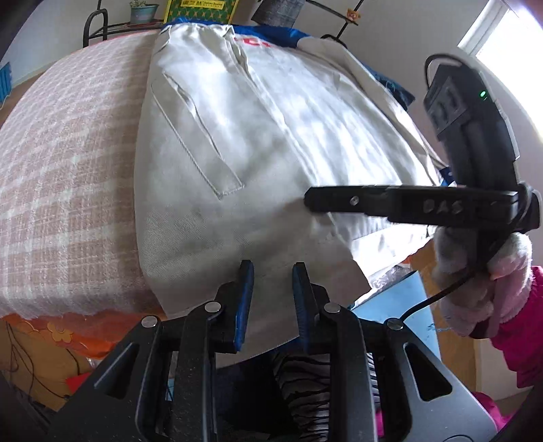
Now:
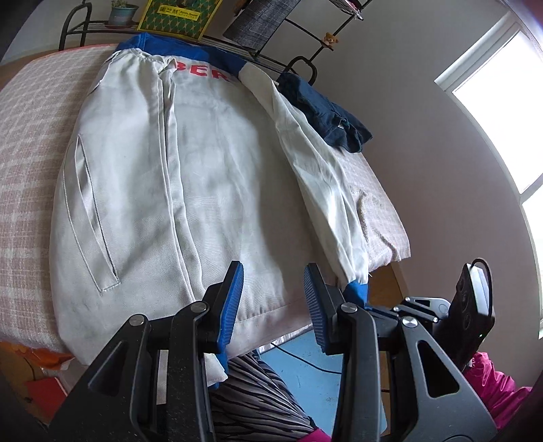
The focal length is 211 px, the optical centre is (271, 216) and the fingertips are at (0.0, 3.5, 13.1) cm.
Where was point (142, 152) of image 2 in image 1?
[232, 90]
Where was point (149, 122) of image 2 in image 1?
[228, 71]
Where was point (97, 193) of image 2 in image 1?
[201, 110]
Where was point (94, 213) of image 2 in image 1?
[200, 124]
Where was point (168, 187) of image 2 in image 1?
[272, 113]
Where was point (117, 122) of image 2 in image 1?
[200, 66]
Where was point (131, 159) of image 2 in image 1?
[223, 94]
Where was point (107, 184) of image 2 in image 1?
[209, 105]
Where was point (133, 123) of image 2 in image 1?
[214, 70]
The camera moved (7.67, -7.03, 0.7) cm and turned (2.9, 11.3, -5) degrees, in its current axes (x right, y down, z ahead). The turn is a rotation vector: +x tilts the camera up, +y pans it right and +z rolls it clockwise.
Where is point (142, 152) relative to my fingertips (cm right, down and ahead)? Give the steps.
Same point in image 1: (232, 90)
Lens distortion: too large to triangulate
Depth ≈ 20.1 cm
Right of the camera ≈ -15.0 cm
Down from the camera ≈ -7.4 cm
From the fingertips = (right, down, depth) − fingertips = (-15.0, -7.4, 20.1) − (0.0, 3.5, 13.1) = (-15.0, -10.9, 7.0) cm
Is that point where the fingertips would close? no
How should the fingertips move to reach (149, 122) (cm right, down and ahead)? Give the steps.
Same point in image 1: (228, 71)
Lens distortion: too large to triangulate
Depth ≈ 22.2 cm
Right of the camera ≈ -16.1 cm
Down from the camera ≈ -12.3 cm
From the fingertips = (right, down, depth) − fingertips = (-16.1, -12.3, 22.2) − (0.0, 3.5, 13.1) = (-16.1, -15.8, 9.1) cm
Is that point where the fingertips would close? no
